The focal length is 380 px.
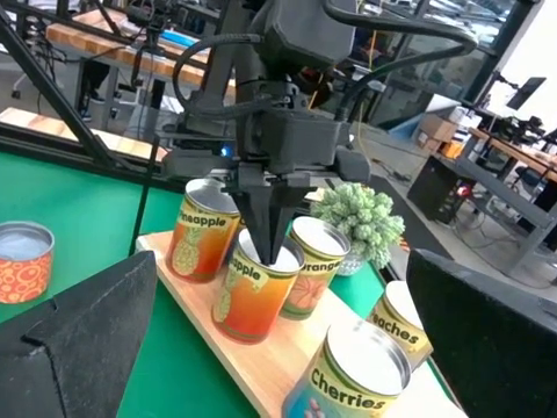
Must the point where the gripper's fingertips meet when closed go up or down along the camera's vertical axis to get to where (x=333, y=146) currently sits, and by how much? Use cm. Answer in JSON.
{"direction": "up", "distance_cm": 6.4}

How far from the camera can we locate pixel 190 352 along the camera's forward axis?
0.40 meters

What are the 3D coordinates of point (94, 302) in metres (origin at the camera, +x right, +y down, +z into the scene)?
(-0.036, 0.018, 0.072)

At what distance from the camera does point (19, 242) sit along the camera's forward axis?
14.34 inches

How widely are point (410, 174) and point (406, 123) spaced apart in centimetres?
125.9

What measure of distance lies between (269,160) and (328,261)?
14.5 cm

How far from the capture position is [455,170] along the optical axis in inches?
140.35

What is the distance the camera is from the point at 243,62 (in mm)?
318

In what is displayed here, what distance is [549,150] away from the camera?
3543 mm

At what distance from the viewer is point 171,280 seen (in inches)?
16.31

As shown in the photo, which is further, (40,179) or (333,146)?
(40,179)

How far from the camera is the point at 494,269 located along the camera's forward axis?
10.185ft

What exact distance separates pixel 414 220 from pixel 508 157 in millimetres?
1178

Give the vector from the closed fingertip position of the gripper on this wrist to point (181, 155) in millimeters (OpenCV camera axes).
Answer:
(-77, -59, 172)

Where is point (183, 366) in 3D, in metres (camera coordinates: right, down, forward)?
(-0.096, 0.159, 0.378)

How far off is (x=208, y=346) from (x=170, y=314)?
59mm

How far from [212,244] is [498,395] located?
1.134 feet

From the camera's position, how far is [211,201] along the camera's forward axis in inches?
15.60

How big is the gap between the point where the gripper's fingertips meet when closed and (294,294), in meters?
0.32

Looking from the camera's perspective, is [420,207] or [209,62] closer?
[209,62]

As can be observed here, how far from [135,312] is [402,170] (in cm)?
468.9

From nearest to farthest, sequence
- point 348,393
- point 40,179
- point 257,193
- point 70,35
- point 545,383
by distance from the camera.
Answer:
point 545,383 → point 348,393 → point 257,193 → point 40,179 → point 70,35

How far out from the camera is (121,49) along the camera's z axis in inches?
58.51

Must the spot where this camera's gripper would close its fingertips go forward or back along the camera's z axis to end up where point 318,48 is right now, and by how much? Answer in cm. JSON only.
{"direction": "forward", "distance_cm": 14.3}

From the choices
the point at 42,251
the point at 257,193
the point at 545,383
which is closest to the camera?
the point at 545,383

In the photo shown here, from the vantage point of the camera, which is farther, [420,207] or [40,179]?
[420,207]

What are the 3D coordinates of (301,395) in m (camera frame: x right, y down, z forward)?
(0.017, 0.148, 0.302)
